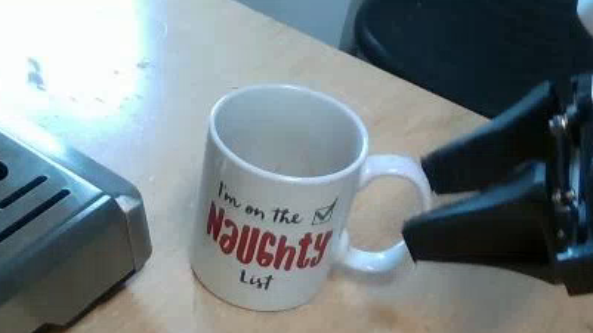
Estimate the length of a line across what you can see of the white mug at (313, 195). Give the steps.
Physical size ≈ 11.2 cm
Opposite edges: (298, 306), (328, 97)
Apparent size = √((328 − 298)² + (306 − 97)²) = 211 px
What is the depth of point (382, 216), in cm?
55.4
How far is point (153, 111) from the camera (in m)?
0.608
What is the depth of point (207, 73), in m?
0.648
